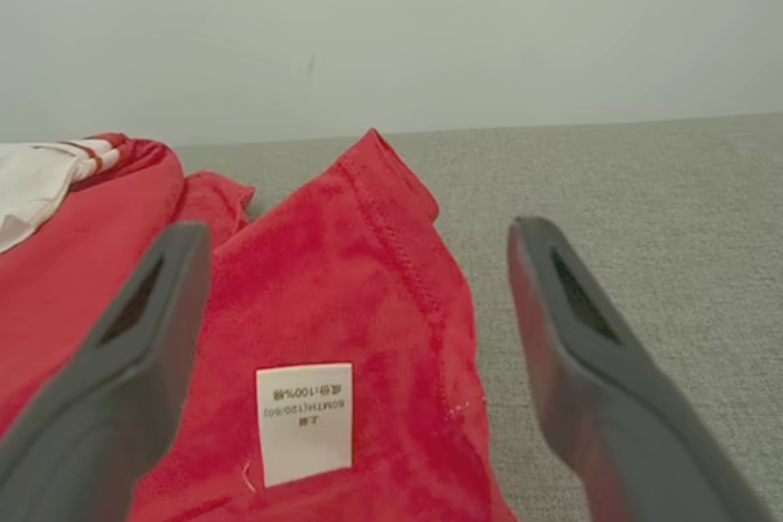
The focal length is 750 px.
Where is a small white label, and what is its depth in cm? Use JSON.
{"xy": [298, 392], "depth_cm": 21.0}
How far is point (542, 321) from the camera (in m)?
0.095
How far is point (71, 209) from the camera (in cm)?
33.3
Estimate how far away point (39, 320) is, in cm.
28.8
